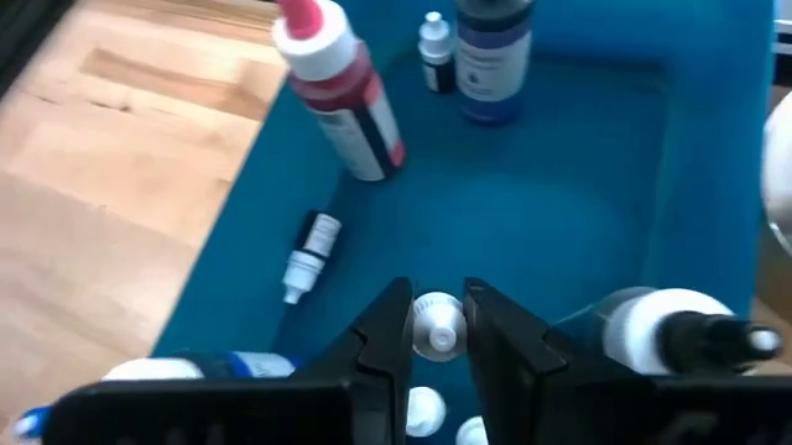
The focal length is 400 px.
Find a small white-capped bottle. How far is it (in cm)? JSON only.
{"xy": [438, 323], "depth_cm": 10.0}
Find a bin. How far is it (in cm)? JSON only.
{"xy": [589, 199], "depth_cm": 20.5}
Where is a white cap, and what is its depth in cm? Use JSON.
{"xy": [425, 403], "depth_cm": 15.0}
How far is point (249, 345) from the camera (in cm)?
19.3
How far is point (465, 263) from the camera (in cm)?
20.5
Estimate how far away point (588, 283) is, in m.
0.191
